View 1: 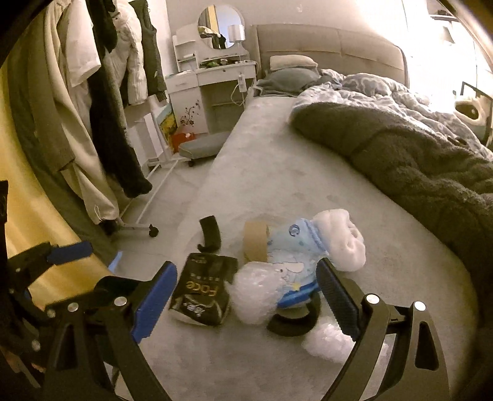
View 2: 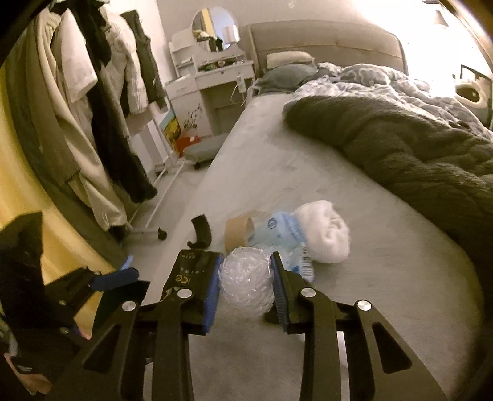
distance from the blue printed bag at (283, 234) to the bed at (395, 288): 5.1 in
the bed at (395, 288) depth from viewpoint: 5.1 in
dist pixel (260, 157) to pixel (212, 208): 5.9 in
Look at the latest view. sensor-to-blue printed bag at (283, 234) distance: 6.5 in
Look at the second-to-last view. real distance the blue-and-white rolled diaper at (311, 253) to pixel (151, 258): 30.5 in
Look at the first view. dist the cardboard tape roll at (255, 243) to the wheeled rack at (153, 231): 31.4 in
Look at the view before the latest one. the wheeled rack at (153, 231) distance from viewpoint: 32.2 in
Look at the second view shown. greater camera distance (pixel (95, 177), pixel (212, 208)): pixel (95, 177)
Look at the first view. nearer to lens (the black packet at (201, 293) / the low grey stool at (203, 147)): the black packet
